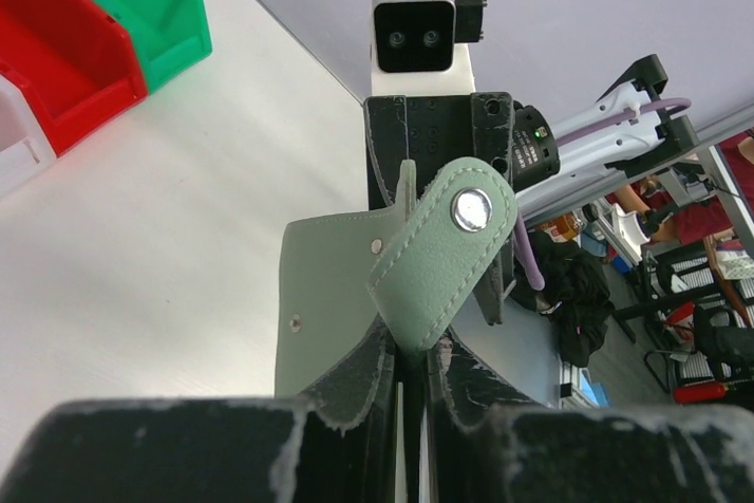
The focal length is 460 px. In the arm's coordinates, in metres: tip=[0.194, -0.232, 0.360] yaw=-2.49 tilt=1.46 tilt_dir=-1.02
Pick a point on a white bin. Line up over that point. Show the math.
White bin: pixel (7, 151)
Where the gripper would land: (124, 439)
Gap right in the picture ≈ -0.151 m
Gap up in the picture ≈ 0.192 m
Picture right, in the arm's axes = (cos(yaw), sin(yaw)) = (cos(-2.49), sin(-2.49)) = (-0.795, -0.606)
Picture up, in the arm's axes = (-sin(yaw), cos(yaw)) = (0.606, -0.795)
Move = gap right × picture right + gap up × picture up = -0.151 × (-0.795, -0.606) + 0.192 × (0.606, -0.795) = (0.236, -0.061) m
Goal = tip + move = (0.194, -0.232) + (0.236, -0.061) = (0.430, -0.293) m
Length of the move = √(0.236² + (-0.061)²) = 0.244 m
Lined up before moving (within 0.02 m)? 0.244 ≥ 0.02, so no
